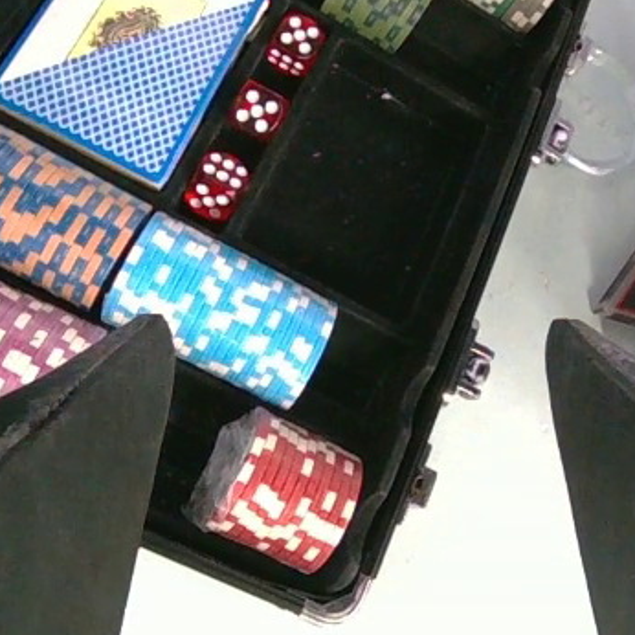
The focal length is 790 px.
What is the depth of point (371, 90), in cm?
32.8
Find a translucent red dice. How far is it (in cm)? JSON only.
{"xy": [298, 35], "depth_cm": 30.2}
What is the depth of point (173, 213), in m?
0.268
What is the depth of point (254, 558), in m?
0.249
